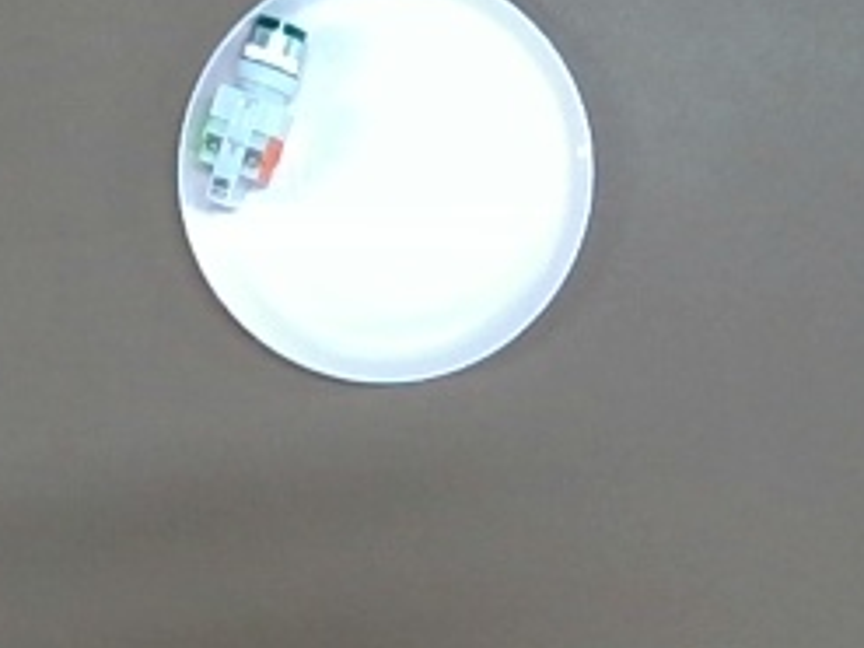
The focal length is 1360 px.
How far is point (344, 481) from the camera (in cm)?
63.8
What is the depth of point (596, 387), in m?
0.627
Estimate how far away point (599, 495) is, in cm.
63.4
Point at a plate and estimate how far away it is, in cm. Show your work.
Position in the image: (421, 215)
Edges: (180, 173), (592, 173)
Apparent size = 592 - 180 = 412 px
True size: about 18.4 cm
Distance = focal length * true size / apparent size = 1360 * 18.4 / 412 = 60.7 cm
